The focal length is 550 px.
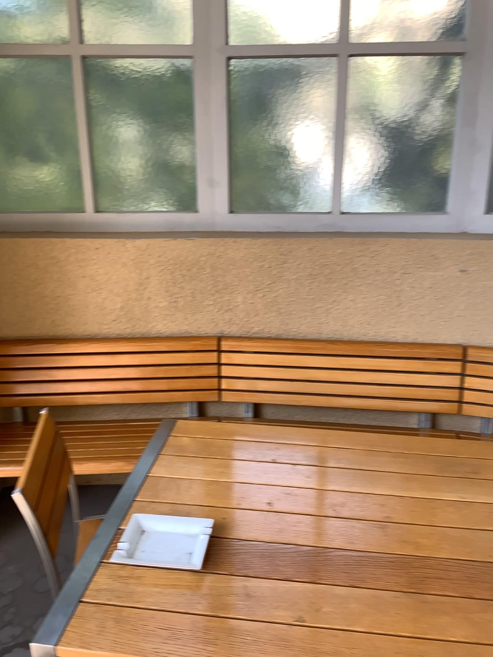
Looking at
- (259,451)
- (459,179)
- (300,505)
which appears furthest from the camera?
(459,179)

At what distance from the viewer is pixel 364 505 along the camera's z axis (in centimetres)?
139

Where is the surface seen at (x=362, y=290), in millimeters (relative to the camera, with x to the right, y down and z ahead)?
(517, -139, 2428)

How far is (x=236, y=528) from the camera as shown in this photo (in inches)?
51.4

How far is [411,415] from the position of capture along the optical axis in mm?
2484

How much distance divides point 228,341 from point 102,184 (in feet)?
3.01

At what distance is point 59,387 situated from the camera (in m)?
2.52

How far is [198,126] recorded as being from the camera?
7.97 ft

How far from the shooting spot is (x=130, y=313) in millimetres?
2516

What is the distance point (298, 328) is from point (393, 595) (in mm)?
1501

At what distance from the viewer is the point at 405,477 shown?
4.94 ft

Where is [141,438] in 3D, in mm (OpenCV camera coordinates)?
(-440, 497, 2311)

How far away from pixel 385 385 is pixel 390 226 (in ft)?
2.33

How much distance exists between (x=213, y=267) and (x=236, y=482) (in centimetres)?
119

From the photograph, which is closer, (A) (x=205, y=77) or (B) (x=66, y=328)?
(A) (x=205, y=77)

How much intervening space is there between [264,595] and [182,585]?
6.8 inches

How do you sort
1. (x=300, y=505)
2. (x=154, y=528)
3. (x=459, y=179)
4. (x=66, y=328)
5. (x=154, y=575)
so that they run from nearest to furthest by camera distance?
(x=154, y=575)
(x=154, y=528)
(x=300, y=505)
(x=459, y=179)
(x=66, y=328)

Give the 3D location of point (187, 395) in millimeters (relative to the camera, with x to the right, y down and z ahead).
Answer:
(-272, 346, 2561)

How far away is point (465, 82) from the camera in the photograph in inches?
89.8

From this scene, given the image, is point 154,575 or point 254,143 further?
point 254,143

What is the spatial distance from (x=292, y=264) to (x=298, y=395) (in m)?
0.60

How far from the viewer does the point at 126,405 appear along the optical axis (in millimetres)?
2572

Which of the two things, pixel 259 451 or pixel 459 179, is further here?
pixel 459 179
